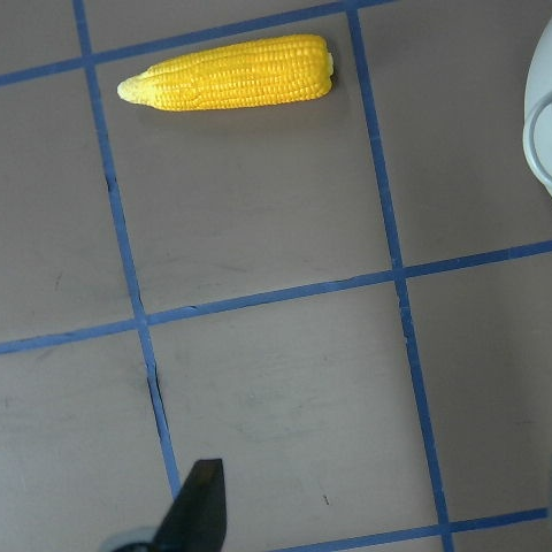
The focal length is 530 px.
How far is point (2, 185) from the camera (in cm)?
48.6
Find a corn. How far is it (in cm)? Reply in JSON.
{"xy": [267, 71], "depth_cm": 42.4}
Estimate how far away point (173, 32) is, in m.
0.470
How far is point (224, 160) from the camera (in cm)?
47.5
